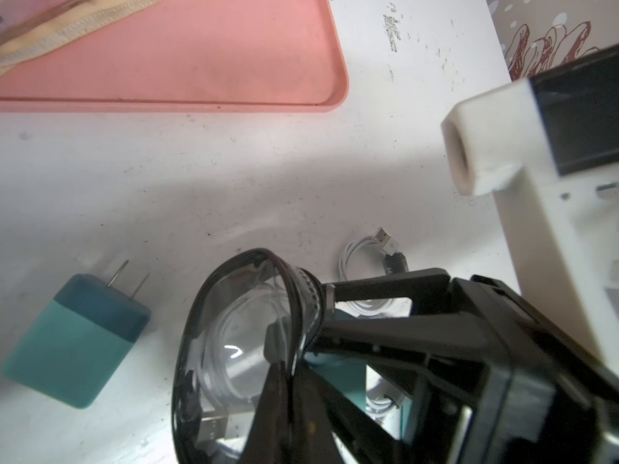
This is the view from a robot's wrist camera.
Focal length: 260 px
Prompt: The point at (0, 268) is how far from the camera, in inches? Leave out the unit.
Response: 4.6

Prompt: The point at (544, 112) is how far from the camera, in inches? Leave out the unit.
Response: 3.3

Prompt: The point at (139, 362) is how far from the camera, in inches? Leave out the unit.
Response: 5.6

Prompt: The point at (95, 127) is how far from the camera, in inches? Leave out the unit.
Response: 5.8

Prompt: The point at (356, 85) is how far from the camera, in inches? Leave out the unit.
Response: 10.7

